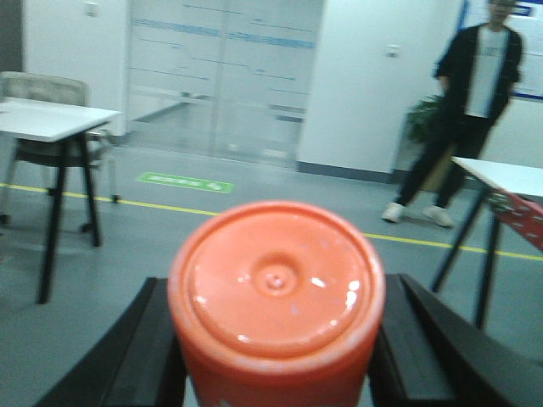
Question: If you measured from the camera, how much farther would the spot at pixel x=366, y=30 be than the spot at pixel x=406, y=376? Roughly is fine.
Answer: ~2886 mm

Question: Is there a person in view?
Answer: Yes, on the right.

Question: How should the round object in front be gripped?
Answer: Gently, around its sides.

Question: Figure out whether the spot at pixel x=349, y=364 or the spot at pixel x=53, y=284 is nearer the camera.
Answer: The spot at pixel x=349, y=364

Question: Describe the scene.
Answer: A rounded, shiny orange-red object fills the foreground, with dark gripper parts on either side of it. Behind it is an indoor room with a grey floor crossed by a yellow line, white-topped tables and a chair. A person in dark clothes and white shoes is at the right, near a plant and a white wall.

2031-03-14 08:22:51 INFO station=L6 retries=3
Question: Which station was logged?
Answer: The logged station was L6.

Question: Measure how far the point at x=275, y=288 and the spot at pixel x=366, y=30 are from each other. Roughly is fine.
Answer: ~3165 mm

